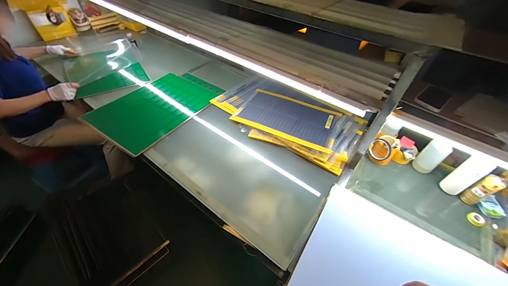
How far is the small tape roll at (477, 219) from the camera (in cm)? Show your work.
Edge pixels: (467, 214), (484, 225)
True size ≈ 7.4 cm
Size in pixels = sqrt((484 - 467)^2 + (225 - 214)^2) = 20 px
Focal length ≈ 210 px
Depth = focal length * true size / size in pixels = 210 * 7.4 / 20 = 77.7 cm
